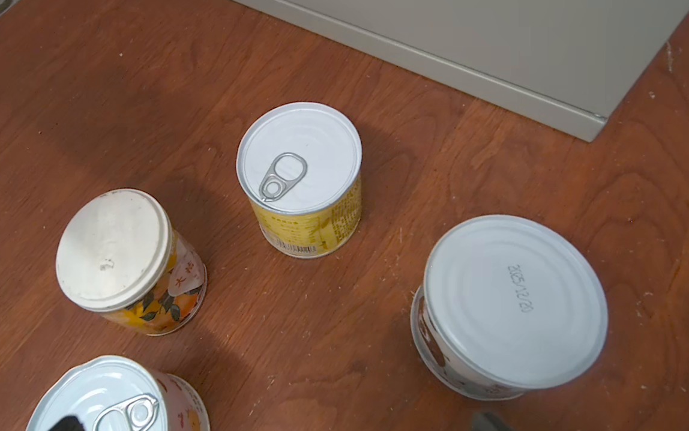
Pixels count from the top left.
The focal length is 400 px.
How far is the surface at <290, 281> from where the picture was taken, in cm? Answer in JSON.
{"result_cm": 27.0}
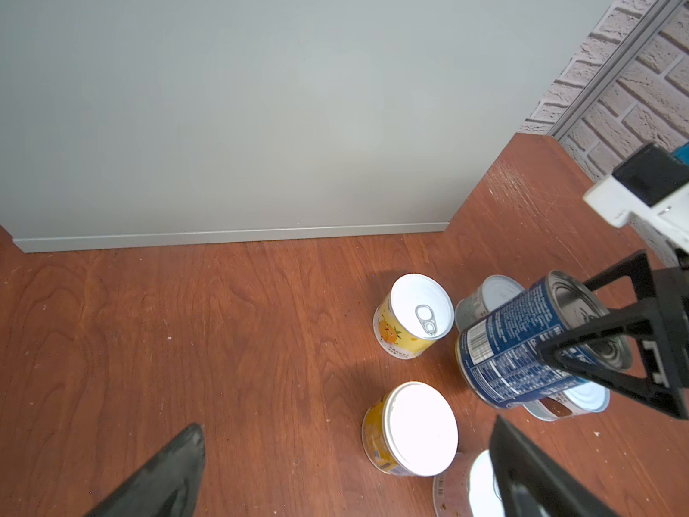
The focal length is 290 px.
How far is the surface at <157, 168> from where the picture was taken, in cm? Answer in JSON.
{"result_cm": 27.3}
